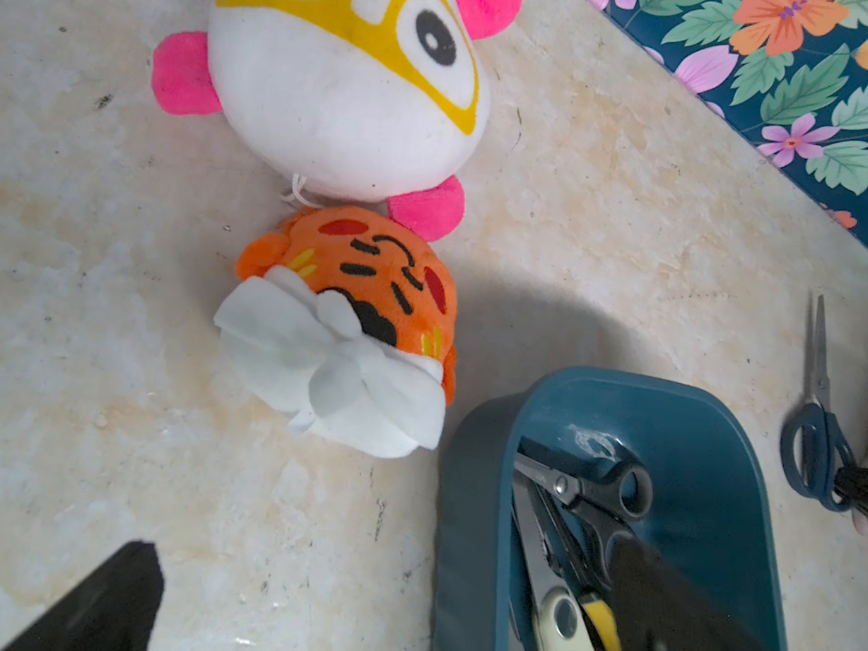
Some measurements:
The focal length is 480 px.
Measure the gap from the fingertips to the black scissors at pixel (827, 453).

~17.3 inches

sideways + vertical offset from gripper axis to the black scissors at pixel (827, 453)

right 13.3 inches, down 7.1 inches

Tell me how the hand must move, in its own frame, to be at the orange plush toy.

left 0.7 inches, up 0.4 inches, forward 3.1 inches

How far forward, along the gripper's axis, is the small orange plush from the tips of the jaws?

~4.2 inches

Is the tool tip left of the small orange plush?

no

